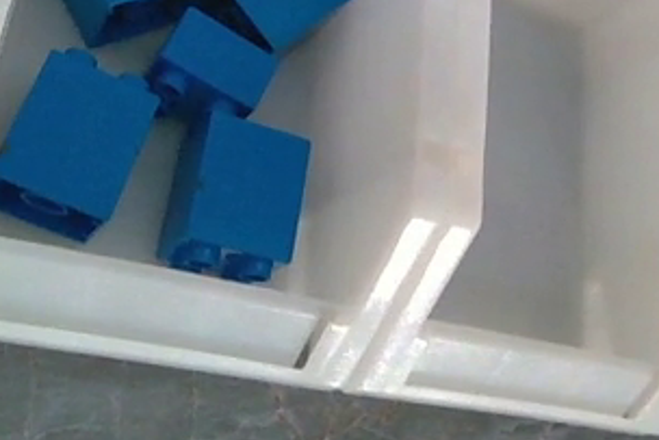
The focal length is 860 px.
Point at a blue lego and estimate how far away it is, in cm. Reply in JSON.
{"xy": [81, 126], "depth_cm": 22.4}
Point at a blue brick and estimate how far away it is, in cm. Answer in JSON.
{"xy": [230, 224], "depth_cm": 23.6}
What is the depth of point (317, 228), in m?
0.261
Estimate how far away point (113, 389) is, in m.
0.240
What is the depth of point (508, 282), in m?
0.314
